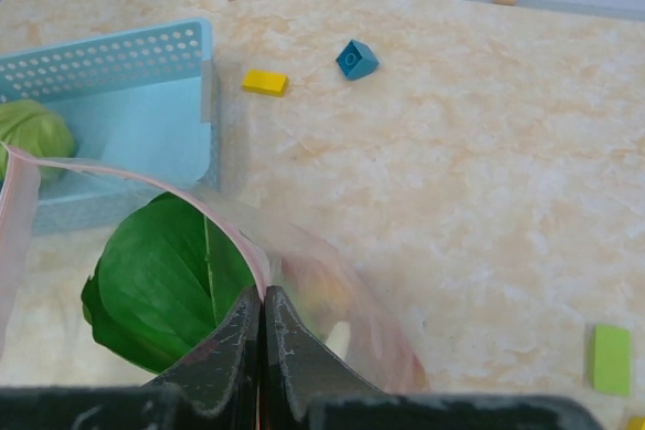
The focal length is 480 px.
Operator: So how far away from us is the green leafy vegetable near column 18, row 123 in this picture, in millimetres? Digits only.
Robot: 511
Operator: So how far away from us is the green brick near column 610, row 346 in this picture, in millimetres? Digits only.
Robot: 388
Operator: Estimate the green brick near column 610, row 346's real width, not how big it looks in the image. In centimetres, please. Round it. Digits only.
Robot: 3
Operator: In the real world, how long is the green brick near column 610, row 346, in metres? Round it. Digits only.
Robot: 0.05
